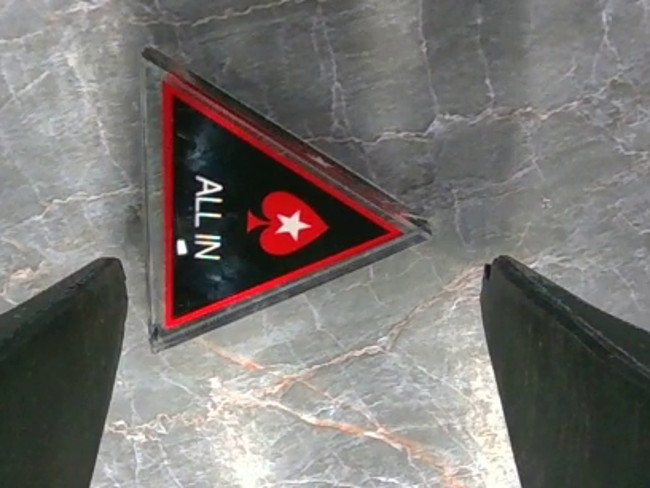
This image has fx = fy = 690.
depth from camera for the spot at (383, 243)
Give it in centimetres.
15.3 cm

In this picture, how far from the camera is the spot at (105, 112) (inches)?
5.5 in

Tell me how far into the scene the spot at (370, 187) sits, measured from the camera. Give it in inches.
5.9 in

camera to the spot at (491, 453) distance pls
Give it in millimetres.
191 mm

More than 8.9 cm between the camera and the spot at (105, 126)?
yes

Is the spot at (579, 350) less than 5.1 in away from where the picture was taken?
yes

